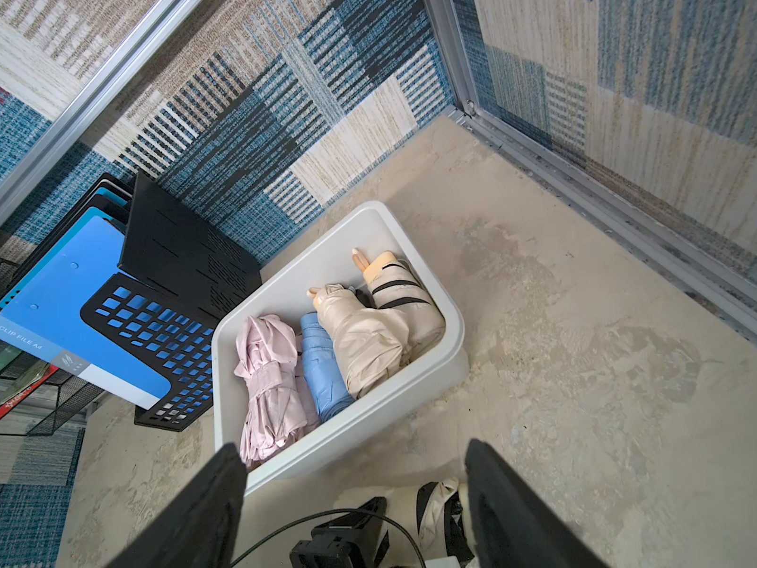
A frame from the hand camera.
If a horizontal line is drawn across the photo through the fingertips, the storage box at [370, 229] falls above it.
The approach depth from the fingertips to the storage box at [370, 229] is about 0.343 m.
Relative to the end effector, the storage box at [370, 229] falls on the right.
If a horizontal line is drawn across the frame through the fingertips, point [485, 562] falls below it.
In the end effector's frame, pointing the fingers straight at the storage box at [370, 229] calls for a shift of 0.018 m to the right and 0.044 m down.
